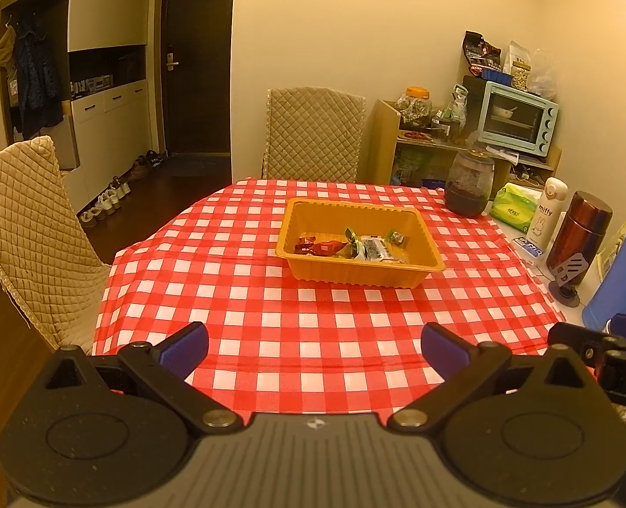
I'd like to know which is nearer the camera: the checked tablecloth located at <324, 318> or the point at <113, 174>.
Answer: The checked tablecloth located at <324, 318>
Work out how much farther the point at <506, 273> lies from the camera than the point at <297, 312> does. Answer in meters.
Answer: 0.106 m
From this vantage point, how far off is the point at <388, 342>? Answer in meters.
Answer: 0.455 m
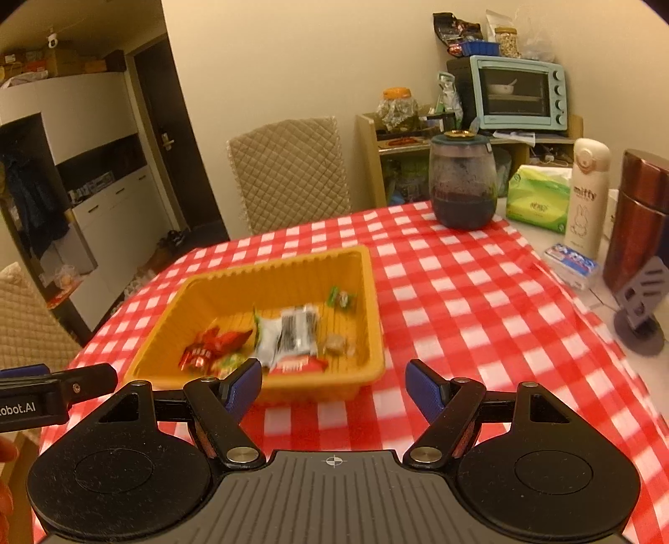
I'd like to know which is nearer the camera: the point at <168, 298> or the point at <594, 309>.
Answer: The point at <594, 309>
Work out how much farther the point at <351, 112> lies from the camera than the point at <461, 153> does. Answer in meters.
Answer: 0.757 m
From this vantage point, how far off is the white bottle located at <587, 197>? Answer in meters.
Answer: 0.332 m
